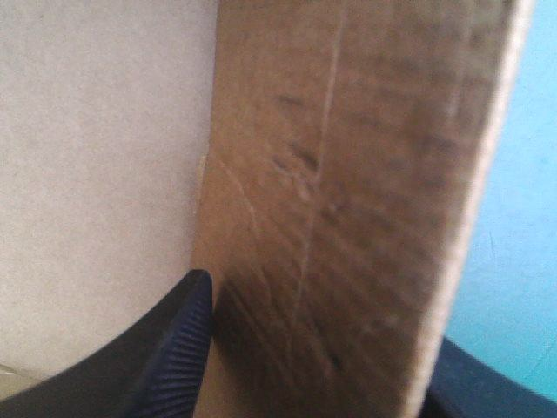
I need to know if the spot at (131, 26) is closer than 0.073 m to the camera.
no
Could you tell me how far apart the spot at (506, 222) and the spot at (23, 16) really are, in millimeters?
approximately 204 mm
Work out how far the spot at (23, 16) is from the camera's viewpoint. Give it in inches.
approximately 6.3 in
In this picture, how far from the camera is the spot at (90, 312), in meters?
approximately 0.186 m
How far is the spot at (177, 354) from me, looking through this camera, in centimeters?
approximately 8.7 cm
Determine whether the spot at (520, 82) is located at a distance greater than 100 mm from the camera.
yes
